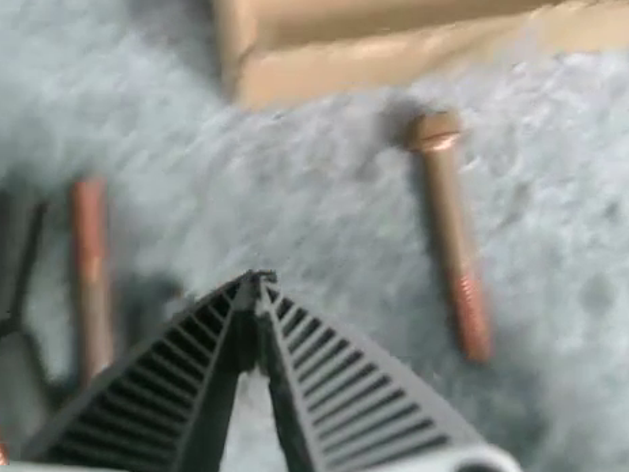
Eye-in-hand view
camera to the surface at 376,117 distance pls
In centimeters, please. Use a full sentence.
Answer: The surface at 376,117 sits 19.4cm from the camera.
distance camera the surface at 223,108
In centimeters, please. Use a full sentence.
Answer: The surface at 223,108 lies at roughly 18.6cm from the camera.
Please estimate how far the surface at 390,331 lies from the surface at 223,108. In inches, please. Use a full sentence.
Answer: The distance separating the surface at 390,331 and the surface at 223,108 is roughly 3.4in.
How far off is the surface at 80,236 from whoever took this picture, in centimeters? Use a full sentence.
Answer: The surface at 80,236 has a depth from the camera of 17.2cm.
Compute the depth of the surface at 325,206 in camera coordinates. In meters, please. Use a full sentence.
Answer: The range from the camera to the surface at 325,206 is 0.189m.
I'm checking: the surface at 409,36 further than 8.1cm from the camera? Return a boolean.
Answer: True
